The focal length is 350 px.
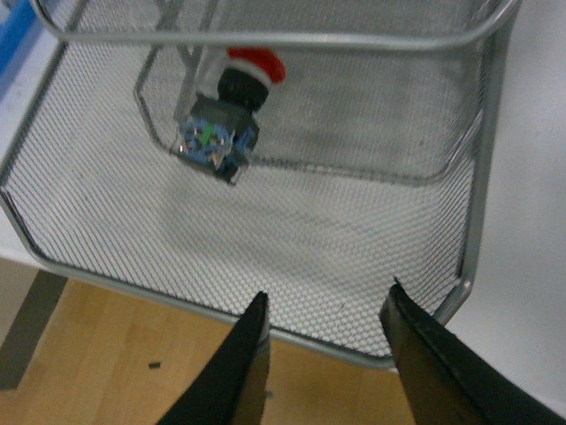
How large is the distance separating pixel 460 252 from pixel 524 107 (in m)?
0.21

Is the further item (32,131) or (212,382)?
(32,131)

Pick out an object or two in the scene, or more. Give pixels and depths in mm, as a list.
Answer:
- rack (482,177): 140 mm
- button (258,62): 203 mm

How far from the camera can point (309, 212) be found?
0.29 meters

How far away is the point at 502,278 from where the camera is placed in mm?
243

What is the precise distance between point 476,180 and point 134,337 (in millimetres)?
1182

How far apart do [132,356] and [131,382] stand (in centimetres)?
7.4

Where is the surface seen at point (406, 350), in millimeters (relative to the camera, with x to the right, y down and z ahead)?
(30, 33, 86)

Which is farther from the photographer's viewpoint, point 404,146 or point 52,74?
point 404,146

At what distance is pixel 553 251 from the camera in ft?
0.79

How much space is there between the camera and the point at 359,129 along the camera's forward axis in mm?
305

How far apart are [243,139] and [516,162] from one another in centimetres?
21.1

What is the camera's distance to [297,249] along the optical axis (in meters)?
0.28

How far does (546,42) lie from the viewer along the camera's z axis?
29.4 cm

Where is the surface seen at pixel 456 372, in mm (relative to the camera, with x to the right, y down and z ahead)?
(33, 30, 67)

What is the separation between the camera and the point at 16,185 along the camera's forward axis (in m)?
0.20

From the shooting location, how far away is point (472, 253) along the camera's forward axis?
13.4 cm
